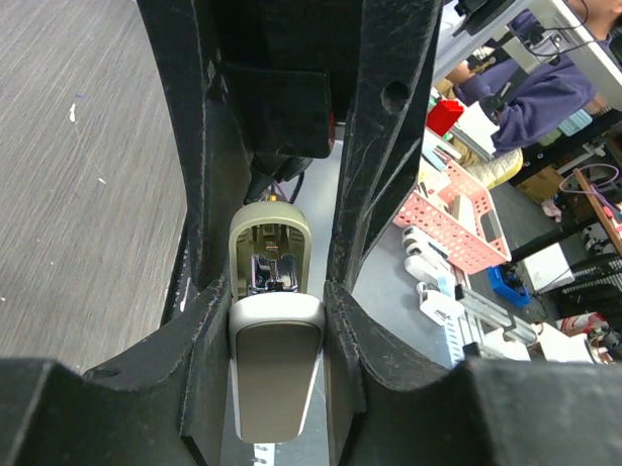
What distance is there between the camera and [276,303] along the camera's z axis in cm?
12.2

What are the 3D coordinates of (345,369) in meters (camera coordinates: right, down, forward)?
(0.007, 0.027, 0.086)

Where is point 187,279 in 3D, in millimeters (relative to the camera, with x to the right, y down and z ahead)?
(-129, 48, 446)

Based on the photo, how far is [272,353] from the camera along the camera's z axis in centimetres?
13.0

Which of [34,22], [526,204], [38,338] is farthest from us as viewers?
[526,204]

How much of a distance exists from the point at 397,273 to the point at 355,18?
24.07 inches

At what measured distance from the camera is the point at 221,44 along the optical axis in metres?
0.15

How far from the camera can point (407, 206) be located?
783 millimetres

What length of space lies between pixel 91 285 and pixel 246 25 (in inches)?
12.02

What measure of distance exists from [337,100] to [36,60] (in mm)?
445

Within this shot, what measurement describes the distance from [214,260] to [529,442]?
14.5 centimetres

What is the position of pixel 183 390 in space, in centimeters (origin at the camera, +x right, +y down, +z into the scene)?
(-2.2, 2.7, 7.4)

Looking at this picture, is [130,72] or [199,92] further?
[130,72]

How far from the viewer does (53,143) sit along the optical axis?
0.42 m

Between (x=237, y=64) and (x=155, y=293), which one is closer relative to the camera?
(x=237, y=64)

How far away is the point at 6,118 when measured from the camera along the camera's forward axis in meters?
0.40

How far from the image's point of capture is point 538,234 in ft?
11.70

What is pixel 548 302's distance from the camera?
3.39 meters

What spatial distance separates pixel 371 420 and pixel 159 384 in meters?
0.03

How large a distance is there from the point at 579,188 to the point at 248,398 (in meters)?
3.97

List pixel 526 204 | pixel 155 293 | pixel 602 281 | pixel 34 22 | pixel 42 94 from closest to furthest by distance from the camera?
pixel 155 293
pixel 42 94
pixel 34 22
pixel 602 281
pixel 526 204

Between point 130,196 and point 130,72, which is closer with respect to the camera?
point 130,196

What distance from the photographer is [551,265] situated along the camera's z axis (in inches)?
127.75
